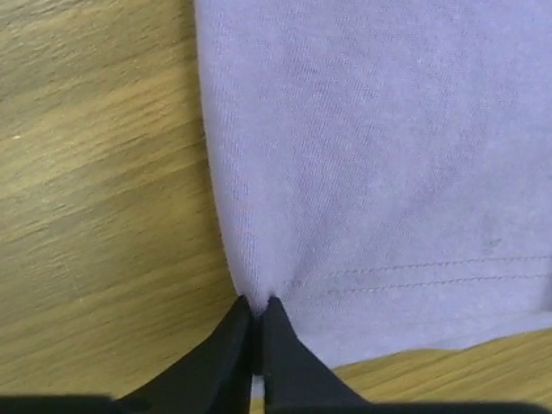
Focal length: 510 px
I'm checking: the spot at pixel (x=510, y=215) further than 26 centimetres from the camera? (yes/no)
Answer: no
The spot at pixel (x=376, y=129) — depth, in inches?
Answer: 5.3 inches
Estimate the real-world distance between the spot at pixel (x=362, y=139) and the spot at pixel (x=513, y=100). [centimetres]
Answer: 4.3 centimetres
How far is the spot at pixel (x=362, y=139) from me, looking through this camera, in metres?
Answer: 0.136 metres
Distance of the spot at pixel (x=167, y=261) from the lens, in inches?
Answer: 5.6 inches
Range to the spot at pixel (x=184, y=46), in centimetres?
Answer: 11.8 centimetres
